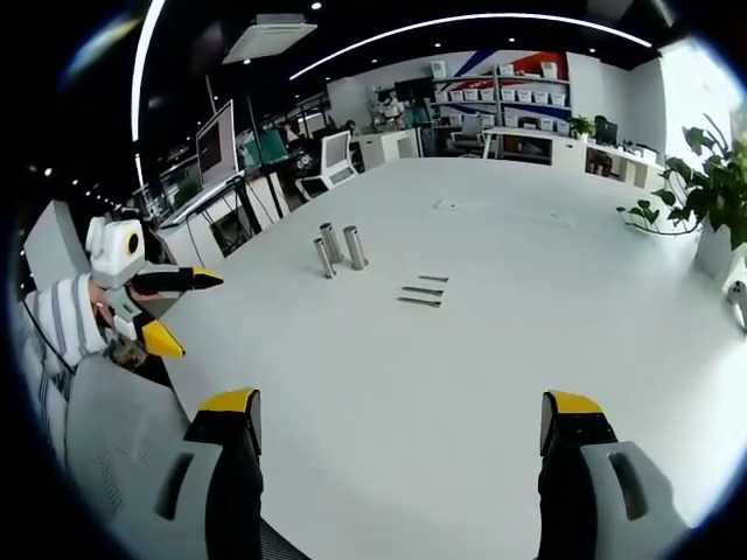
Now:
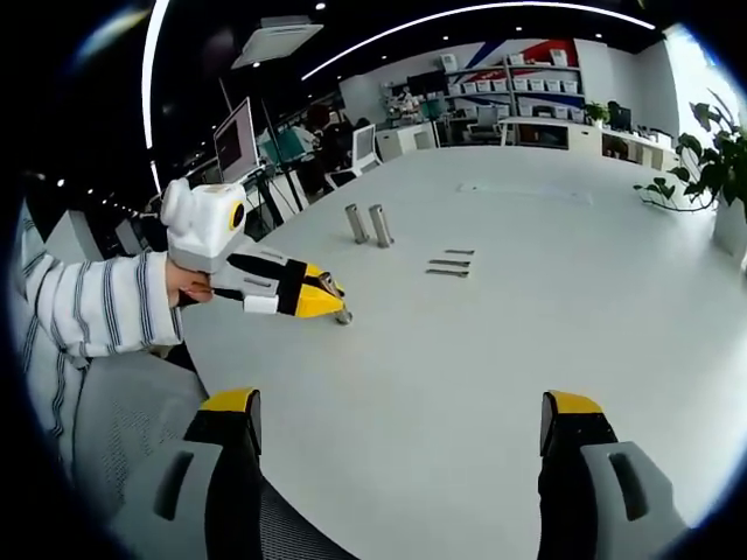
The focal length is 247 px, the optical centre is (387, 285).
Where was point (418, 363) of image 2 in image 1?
[387, 396]
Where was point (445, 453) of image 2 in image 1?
[411, 484]
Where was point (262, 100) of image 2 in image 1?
[248, 100]
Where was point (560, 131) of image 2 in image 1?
[544, 143]
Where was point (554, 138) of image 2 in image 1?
[538, 149]
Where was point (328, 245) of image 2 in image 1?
[302, 262]
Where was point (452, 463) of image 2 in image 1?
[418, 494]
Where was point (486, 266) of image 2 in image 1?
[461, 292]
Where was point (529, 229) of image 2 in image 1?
[506, 254]
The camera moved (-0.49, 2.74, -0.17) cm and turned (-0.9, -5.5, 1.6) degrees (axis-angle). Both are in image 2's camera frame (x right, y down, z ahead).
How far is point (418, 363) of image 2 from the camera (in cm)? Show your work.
In image 1: (387, 396)
Lens distortion: too large to triangulate
Depth by eye ~ 20.5 cm
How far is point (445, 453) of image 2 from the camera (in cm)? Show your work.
In image 1: (411, 484)
Lens distortion: too large to triangulate
Depth by eye ~ 13.8 cm
